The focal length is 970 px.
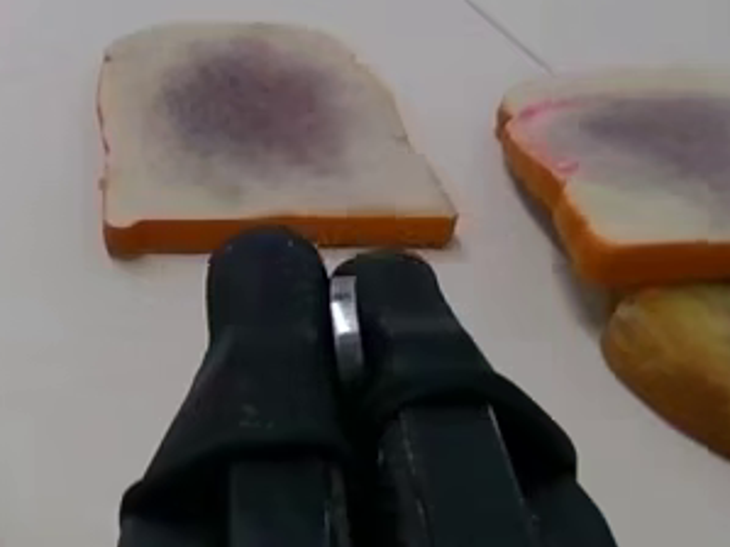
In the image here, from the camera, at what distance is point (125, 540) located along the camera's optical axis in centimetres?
6.6

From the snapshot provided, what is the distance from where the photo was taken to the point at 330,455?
0.068m

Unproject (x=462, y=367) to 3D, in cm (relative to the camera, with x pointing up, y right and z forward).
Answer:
(-0.7, 0.7, 7.6)

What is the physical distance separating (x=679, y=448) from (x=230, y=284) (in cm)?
19.8

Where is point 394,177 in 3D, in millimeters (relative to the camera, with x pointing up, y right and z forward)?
(31, 9, 313)

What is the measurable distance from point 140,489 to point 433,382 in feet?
0.074

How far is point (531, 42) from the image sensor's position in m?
0.444

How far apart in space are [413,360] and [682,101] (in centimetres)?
30.3

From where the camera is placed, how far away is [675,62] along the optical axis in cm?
45.3

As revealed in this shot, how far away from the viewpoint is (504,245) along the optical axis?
1.030 feet

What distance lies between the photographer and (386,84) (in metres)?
0.391

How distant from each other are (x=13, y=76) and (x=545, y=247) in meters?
0.201

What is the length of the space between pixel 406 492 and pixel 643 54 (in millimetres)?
421

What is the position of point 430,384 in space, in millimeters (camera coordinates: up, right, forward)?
(-8, 5, 73)

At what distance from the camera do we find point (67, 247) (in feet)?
0.900

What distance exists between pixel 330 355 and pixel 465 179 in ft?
0.874

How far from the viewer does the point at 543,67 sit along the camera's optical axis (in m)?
0.428

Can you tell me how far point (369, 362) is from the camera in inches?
3.18
